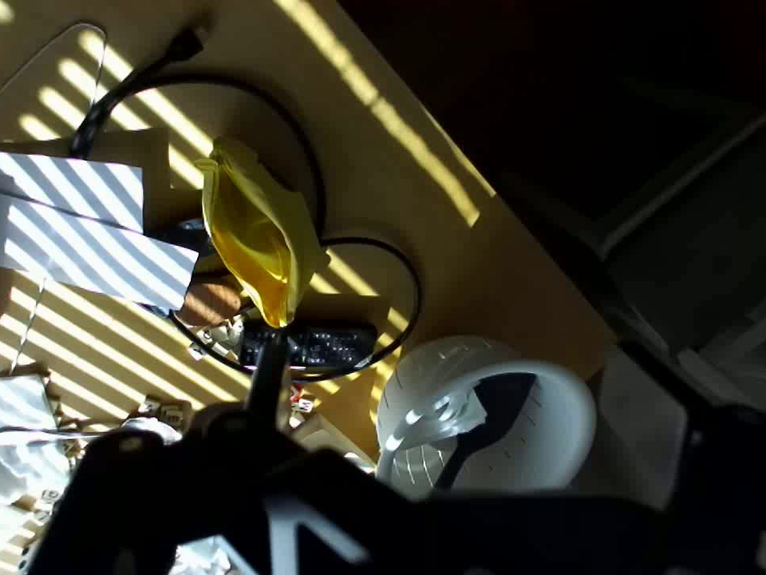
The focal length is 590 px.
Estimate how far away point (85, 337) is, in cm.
62.2
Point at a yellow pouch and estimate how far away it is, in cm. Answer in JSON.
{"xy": [259, 226], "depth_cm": 57.2}
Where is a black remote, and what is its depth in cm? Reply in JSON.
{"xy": [326, 348], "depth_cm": 67.7}
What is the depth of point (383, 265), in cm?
66.9
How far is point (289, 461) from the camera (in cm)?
9.6
